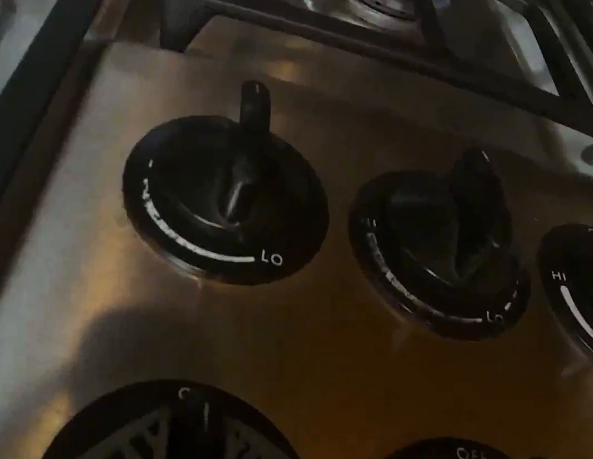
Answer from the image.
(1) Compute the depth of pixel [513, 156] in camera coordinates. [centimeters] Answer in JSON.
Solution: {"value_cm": 24.4}
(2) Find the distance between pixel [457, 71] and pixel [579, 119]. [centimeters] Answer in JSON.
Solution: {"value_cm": 6.2}
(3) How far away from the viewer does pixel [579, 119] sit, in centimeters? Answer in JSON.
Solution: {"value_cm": 24.8}
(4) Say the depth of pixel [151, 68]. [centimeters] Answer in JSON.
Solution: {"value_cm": 20.2}
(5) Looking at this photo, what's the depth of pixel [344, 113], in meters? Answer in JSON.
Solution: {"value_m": 0.222}
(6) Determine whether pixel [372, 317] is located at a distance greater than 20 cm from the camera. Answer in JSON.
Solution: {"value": false}
